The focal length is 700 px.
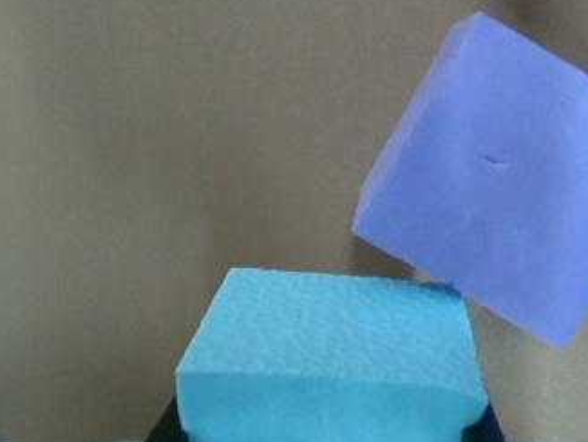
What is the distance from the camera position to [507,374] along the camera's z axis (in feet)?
0.77

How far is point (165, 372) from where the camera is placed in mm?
248

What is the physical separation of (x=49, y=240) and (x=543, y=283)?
16.0cm

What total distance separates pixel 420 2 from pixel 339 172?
5.9 cm

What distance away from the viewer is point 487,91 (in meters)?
0.16

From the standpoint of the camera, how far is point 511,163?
0.16m

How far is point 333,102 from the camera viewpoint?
0.22 m

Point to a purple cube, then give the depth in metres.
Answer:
(521, 174), 0.160 metres

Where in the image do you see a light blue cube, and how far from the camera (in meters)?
(331, 406), 0.134 meters

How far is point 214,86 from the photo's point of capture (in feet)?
0.73

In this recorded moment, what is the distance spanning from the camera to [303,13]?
21.5 centimetres

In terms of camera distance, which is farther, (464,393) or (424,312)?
(424,312)

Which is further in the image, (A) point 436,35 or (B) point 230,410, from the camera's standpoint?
(A) point 436,35

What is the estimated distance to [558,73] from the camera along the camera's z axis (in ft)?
0.50

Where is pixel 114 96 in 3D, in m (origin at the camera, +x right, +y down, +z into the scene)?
(-0.056, -0.040, 0.228)

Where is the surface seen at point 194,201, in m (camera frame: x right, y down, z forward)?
(-0.032, -0.006, 0.233)

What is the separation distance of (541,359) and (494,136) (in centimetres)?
10.5

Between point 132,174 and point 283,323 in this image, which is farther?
point 132,174
